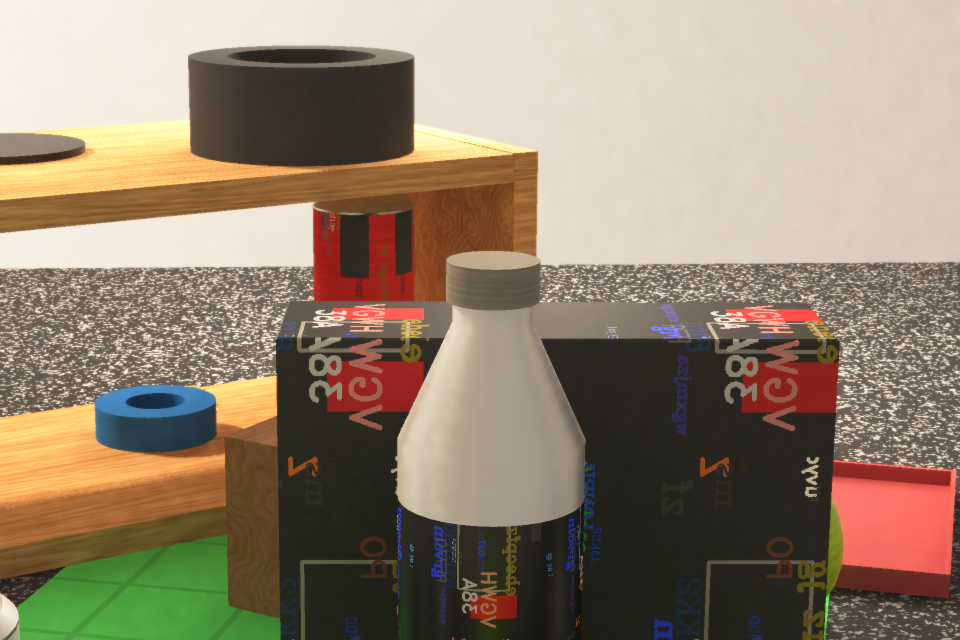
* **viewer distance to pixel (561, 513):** 24.1 inches.
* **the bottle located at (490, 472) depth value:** 23.5 inches.
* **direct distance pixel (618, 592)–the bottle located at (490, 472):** 4.8 inches.
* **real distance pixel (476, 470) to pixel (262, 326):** 30.6 inches.
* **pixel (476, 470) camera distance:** 23.6 inches.
